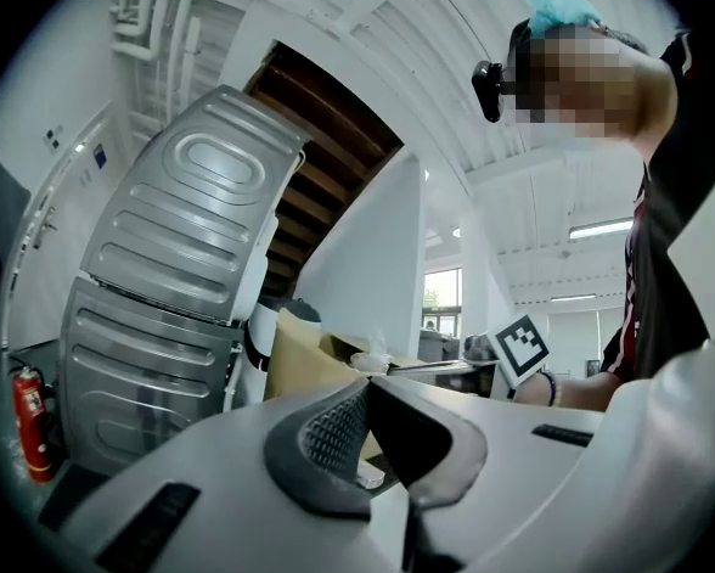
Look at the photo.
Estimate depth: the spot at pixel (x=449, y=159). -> The depth is 4.2 feet.
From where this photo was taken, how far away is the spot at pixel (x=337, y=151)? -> 4.4 feet, roughly.
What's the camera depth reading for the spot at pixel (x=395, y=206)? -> Approximately 4.5 feet.
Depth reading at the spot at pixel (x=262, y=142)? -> Roughly 1.8 feet from the viewpoint.
